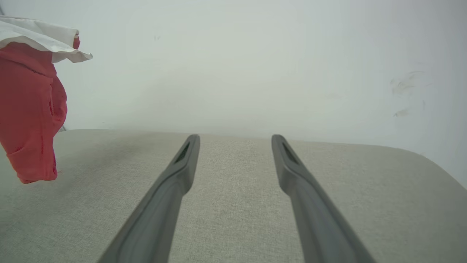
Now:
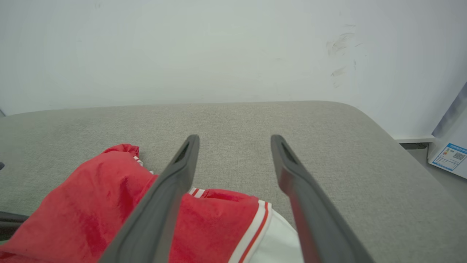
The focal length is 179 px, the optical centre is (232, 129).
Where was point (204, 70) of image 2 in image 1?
[250, 102]
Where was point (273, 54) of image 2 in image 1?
[327, 90]
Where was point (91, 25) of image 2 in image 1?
[150, 54]
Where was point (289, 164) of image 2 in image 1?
on the gripper
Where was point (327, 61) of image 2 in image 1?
[390, 100]
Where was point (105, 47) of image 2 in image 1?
[159, 75]
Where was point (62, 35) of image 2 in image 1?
[122, 62]
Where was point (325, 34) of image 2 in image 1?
[389, 72]
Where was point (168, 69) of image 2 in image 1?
[215, 99]
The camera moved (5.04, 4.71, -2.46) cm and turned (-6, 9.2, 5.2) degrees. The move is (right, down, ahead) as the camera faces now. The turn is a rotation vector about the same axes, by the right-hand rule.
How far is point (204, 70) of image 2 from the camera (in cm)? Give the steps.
In image 1: (250, 102)
Lens distortion: small
With the camera's turn undone = (250, 102) rotated by (6, -9.2, -5.2) degrees = (218, 82)
Shift in x = 218 − 204 = 14 px
Pixels from centre = 218 − 232 = -14 px
Depth = (focal length × move right − pixels from centre × move ahead) ÷ shift = (179 × 5.04 − (-14) × (-2.46)) ÷ 14 = (902.16 − 34.44) ÷ 14 = 867.72 ÷ 14 = 62.0 cm
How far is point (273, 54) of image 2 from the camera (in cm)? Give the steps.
In image 1: (327, 90)
Lens distortion: small
With the camera's turn undone = (327, 90) rotated by (6, -9.2, -5.2) degrees = (291, 66)
Shift in x = 291 − 273 = 18 px
Pixels from centre = 291 − 232 = 59 px
Depth = (focal length × move right − pixels from centre × move ahead) ÷ shift = (179 × 5.04 − 59 × (-2.46)) ÷ 18 = (902.16 − (-145.14)) ÷ 18 = 1047.3 ÷ 18 = 58.2 cm
